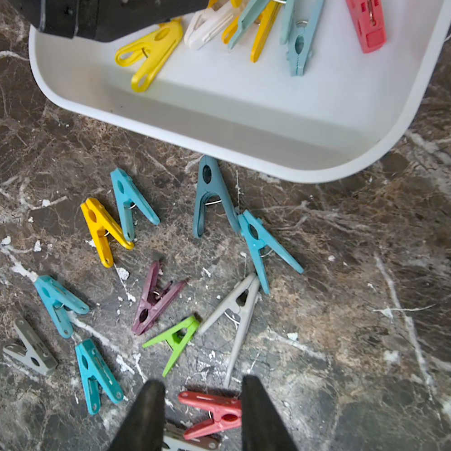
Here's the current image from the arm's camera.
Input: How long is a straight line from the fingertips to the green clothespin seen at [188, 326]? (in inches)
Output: 5.5 in away.
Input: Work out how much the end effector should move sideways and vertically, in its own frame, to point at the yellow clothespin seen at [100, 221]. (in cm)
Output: Move 8.5 cm to the left and 2.6 cm down.
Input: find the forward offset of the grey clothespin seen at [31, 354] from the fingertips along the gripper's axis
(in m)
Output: Estimated 0.130 m.
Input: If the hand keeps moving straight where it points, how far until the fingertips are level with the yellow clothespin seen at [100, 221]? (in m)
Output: About 0.163 m.
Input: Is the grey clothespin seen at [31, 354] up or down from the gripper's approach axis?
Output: For pointing at the grey clothespin seen at [31, 354], the required vertical shift in gripper coordinates is down.
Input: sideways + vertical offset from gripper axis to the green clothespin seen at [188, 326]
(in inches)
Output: To line the gripper up with the green clothespin seen at [188, 326] in its own frame, it should move 0.4 in to the left and 3.2 in down.
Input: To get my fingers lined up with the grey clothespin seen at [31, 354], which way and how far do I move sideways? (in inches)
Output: From here, 6.0 in to the left.
